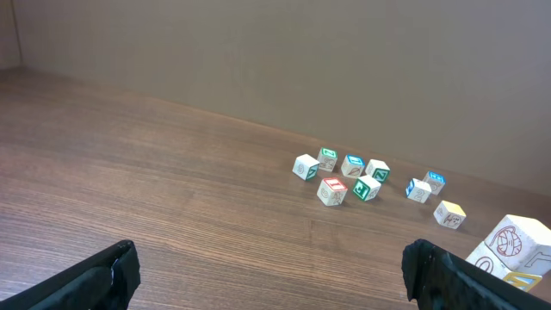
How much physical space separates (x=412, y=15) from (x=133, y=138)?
536 millimetres

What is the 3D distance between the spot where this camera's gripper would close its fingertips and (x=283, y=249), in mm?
245

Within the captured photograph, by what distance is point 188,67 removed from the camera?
0.575 m

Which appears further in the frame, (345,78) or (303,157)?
(345,78)

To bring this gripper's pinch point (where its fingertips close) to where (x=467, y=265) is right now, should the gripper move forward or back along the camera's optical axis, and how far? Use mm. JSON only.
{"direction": "back", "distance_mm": 23}

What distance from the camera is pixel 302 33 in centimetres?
53.3

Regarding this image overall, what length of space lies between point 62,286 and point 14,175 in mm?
364

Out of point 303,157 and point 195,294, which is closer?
point 195,294

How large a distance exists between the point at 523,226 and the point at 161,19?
60.9 centimetres

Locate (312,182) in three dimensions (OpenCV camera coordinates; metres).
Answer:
(0.058, 0.045, 0.467)

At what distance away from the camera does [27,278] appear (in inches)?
9.04

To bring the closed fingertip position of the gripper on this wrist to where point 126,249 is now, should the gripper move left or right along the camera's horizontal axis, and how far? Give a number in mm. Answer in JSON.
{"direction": "left", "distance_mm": 47}

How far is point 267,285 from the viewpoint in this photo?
0.922 ft

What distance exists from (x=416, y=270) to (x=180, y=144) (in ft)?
1.425

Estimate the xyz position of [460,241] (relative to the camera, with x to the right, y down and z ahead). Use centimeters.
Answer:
(28.4, 13.3, 43.0)

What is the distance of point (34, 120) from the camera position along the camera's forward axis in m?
0.425

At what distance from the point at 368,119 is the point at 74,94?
1.948 feet

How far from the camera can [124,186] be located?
350 mm

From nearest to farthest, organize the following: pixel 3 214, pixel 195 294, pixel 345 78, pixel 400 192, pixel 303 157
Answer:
pixel 195 294 < pixel 3 214 < pixel 303 157 < pixel 400 192 < pixel 345 78

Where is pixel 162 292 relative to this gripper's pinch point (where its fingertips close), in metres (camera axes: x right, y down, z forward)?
(-0.102, 0.089, 0.153)

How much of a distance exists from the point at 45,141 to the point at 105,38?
0.274m

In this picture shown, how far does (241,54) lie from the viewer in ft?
1.830

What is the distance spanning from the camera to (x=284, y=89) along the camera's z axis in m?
0.588

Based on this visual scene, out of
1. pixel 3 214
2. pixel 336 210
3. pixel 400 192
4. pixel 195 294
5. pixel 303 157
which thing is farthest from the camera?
pixel 400 192

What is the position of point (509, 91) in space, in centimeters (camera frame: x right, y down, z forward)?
(47.4, -13.1, 56.5)

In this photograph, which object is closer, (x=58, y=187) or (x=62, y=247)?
(x=62, y=247)

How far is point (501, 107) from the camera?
1.908ft
